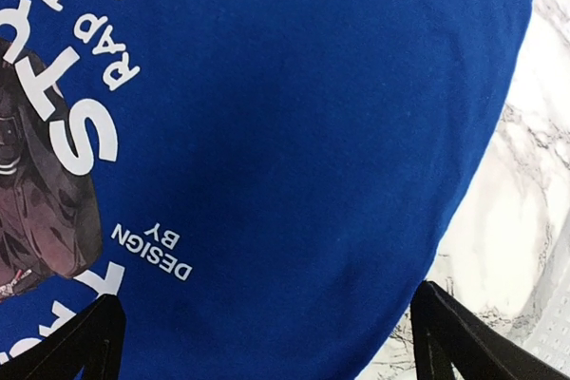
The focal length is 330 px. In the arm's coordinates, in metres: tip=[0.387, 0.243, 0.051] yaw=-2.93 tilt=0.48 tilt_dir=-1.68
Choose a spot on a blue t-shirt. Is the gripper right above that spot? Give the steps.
Blue t-shirt: at (229, 124)
Where the gripper would land: (247, 277)
Error right in the image: about -0.006 m
Error up in the image: about 0.062 m
Image right, in the arm's axes = (cos(yaw), sin(yaw)) = (cos(-2.93), sin(-2.93)) = (-0.978, -0.210)
Image up, in the arm's axes = (-sin(yaw), cos(yaw)) = (0.210, -0.978)
Move = error right * image right + error up * image up = -0.006 * (-0.978, -0.210) + 0.062 * (0.210, -0.978) = (0.019, -0.059) m
Goal = tip + move = (0.387, 0.243) + (0.019, -0.059) = (0.406, 0.184) m
Length of the move = sqrt(0.019^2 + (-0.059)^2) = 0.062 m
Lined up (within 0.02 m)? 0.062 >= 0.02, so no
